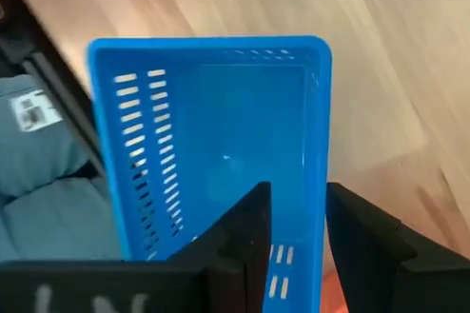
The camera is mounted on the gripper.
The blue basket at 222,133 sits 4.2 in from the gripper's fingertips.
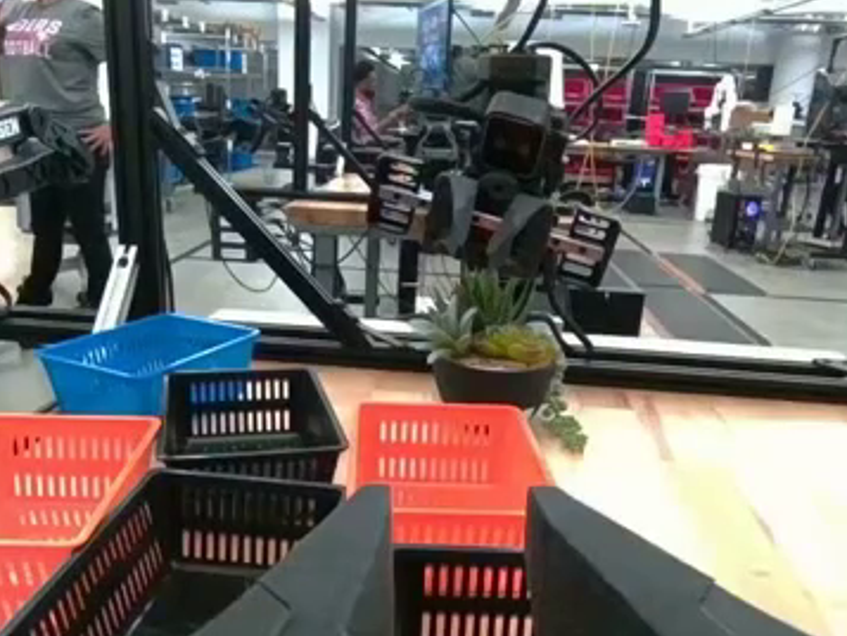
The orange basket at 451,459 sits 16.5 in from the gripper's fingertips.
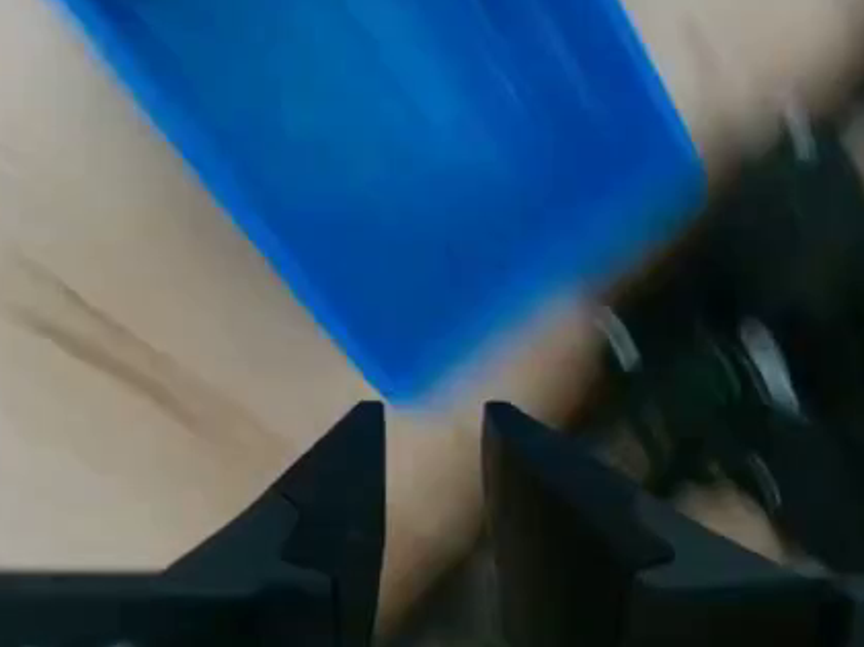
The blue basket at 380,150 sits 5.9 in from the gripper's fingertips.
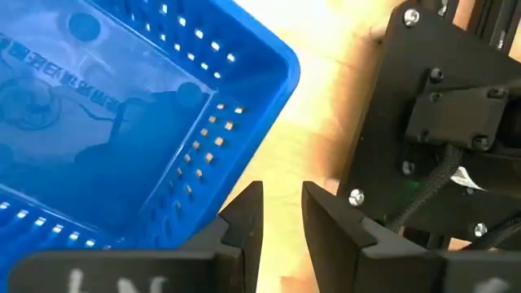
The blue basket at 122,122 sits 3.5 in from the gripper's fingertips.
